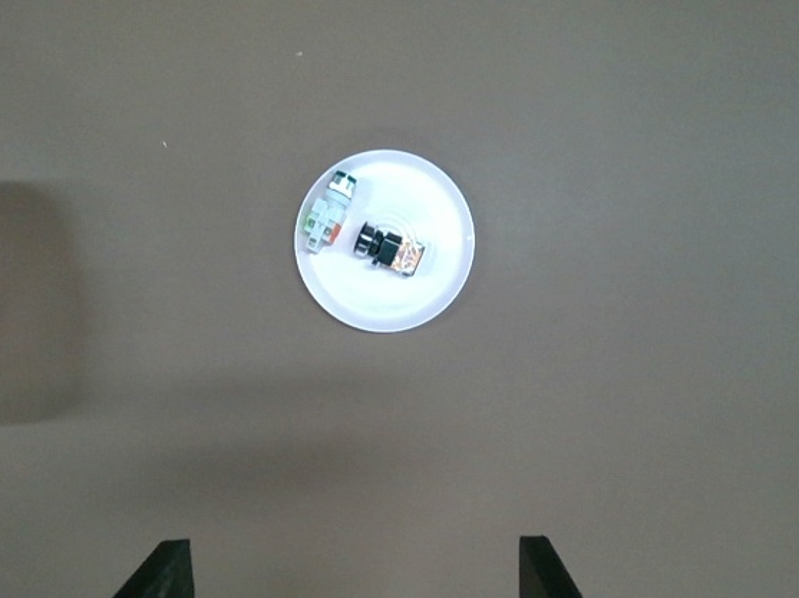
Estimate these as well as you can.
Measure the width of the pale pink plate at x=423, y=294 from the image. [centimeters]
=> That'd be about 18.6 centimeters.
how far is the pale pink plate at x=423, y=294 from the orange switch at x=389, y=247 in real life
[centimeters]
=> That's roughly 6.5 centimeters.
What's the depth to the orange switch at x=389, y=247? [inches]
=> Roughly 22.0 inches.
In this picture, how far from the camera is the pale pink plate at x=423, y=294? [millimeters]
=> The pale pink plate at x=423, y=294 sits about 589 millimeters away.
